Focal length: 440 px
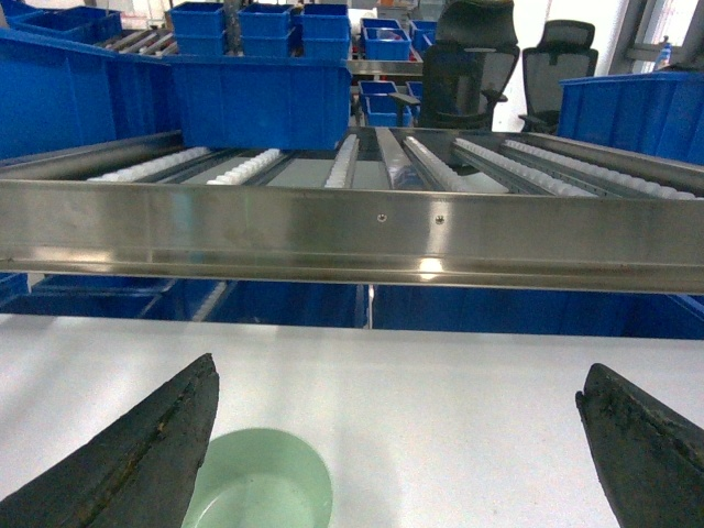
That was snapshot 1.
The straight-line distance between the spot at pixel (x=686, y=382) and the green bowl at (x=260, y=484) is 465mm.
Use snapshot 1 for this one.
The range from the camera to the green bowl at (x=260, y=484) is 352mm.
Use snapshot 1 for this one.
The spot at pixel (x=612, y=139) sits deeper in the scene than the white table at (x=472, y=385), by 613mm.
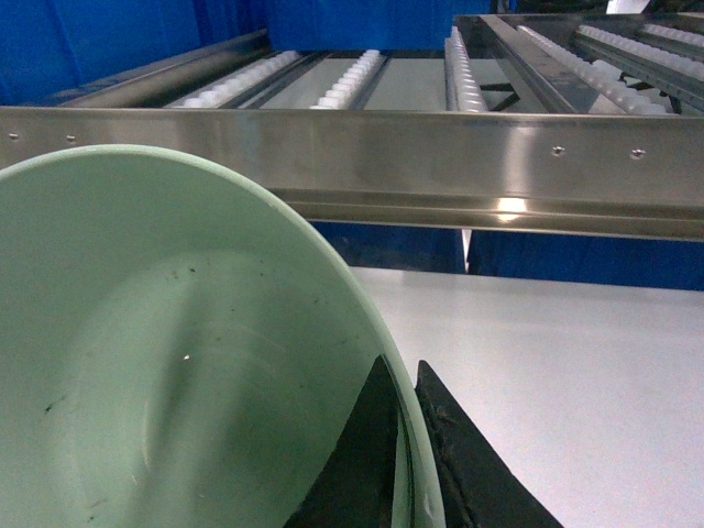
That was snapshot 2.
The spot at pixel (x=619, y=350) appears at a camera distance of 397mm.
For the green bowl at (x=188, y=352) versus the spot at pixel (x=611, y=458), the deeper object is the spot at pixel (x=611, y=458).
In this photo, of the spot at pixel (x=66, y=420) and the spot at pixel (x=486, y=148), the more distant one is the spot at pixel (x=486, y=148).
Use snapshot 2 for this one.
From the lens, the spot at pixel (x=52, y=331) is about 115mm away.
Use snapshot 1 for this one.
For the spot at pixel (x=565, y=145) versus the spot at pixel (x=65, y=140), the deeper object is the spot at pixel (x=565, y=145).
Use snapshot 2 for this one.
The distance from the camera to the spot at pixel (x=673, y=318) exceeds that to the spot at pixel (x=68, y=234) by 325mm.
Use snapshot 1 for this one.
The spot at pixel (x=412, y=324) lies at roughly 856mm from the camera.
